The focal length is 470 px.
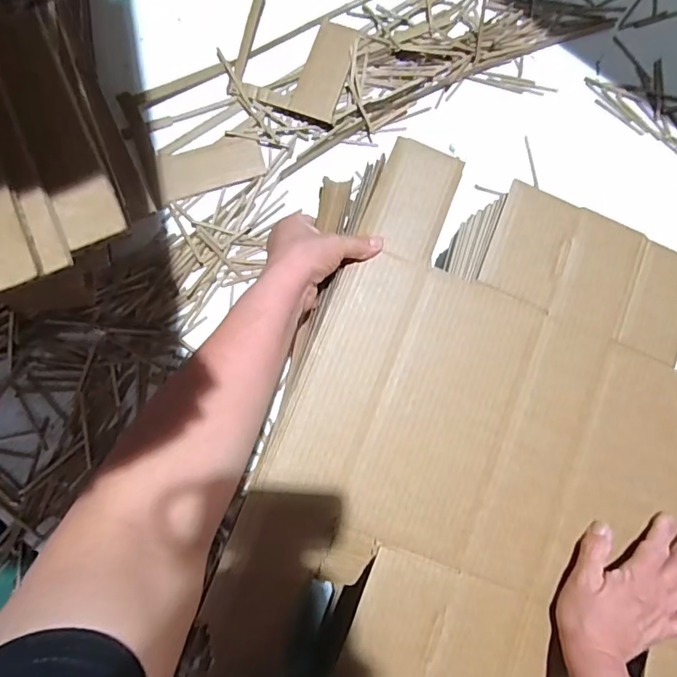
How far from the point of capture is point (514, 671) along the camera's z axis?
41.9 centimetres

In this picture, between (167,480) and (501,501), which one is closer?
(167,480)

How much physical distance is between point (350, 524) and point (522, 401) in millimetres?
195

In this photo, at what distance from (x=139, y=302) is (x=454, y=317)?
0.33m

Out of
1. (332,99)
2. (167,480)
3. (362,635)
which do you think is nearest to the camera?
(167,480)

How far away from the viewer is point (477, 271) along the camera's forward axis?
1.493ft

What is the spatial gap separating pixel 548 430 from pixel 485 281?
0.15m

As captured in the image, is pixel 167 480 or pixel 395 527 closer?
pixel 167 480

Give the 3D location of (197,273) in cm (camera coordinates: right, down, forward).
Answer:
(-15.7, -7.3, 52.4)

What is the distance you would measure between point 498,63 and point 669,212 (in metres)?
0.29

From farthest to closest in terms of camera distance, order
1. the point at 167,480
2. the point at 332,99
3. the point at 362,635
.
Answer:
the point at 332,99 → the point at 362,635 → the point at 167,480

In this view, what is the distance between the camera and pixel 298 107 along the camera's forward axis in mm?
546

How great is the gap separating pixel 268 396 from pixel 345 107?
0.38m

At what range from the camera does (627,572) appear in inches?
16.26

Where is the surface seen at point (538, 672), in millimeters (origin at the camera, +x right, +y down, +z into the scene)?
(180, 301, 423)

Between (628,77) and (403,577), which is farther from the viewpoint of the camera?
(628,77)

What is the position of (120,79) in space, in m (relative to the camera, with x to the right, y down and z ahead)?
(-0.248, -0.294, 0.532)

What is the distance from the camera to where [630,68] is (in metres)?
0.60

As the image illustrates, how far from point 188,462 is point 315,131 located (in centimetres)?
41.9

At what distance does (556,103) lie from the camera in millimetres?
586

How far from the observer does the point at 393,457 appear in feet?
1.38

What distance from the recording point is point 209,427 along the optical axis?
0.981 ft

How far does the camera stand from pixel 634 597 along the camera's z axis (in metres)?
0.40
